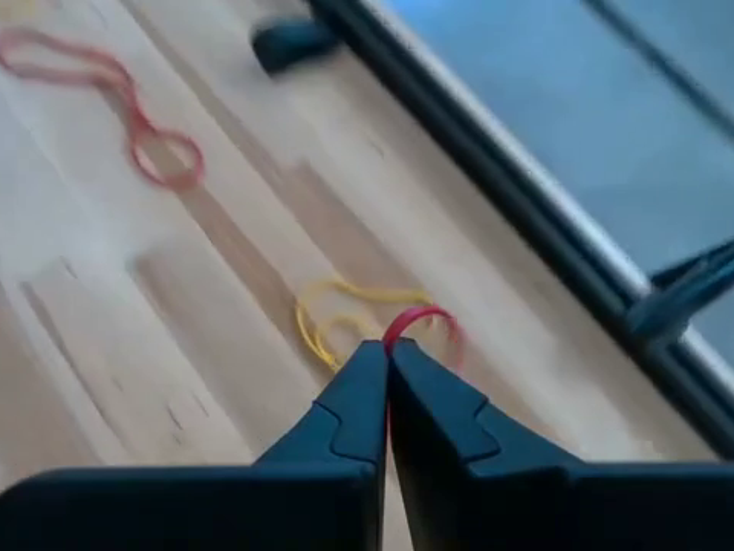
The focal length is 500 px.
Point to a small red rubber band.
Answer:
(424, 319)

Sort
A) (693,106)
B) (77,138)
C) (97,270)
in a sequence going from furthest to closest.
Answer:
1. (693,106)
2. (77,138)
3. (97,270)

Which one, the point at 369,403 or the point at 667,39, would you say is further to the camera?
the point at 667,39

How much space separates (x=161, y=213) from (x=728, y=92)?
1.843 metres

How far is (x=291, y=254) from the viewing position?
26.6 centimetres

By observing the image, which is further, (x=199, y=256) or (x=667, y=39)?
(x=667, y=39)

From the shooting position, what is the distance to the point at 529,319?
276mm

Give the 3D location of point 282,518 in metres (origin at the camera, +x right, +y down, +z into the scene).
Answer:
(-0.006, 0.017, 0.035)

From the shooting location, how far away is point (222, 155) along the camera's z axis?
0.914 feet

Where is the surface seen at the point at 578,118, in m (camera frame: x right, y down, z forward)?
(0.599, -0.445, 1.434)

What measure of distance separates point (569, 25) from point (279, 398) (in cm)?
167.5

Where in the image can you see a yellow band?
[343, 312]

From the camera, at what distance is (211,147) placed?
27.9 centimetres

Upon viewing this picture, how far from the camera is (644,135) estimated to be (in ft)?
4.755

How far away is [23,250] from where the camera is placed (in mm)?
245

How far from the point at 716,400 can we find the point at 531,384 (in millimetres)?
92

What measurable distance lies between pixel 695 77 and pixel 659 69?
4.52 inches

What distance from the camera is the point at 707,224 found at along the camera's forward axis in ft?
4.551

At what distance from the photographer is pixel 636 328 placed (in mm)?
259

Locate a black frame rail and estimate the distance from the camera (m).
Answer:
(520, 182), 0.282 m
